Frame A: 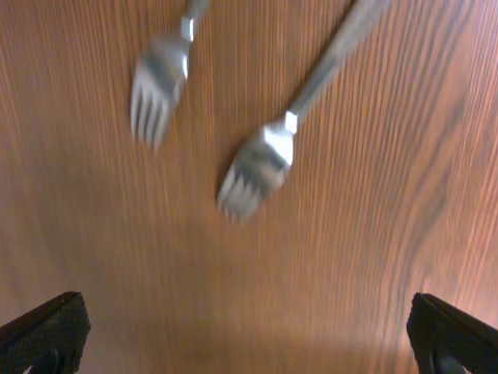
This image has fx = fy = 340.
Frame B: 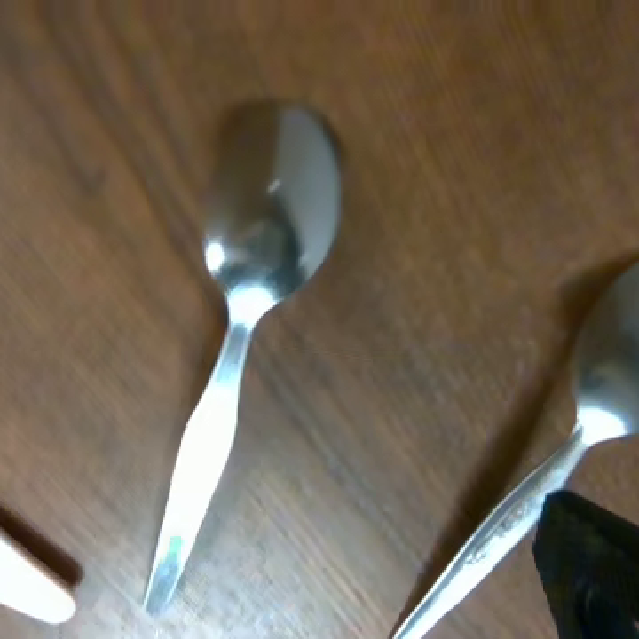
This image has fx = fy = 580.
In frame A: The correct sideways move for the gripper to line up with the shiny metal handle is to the right.
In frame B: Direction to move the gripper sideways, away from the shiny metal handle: right.
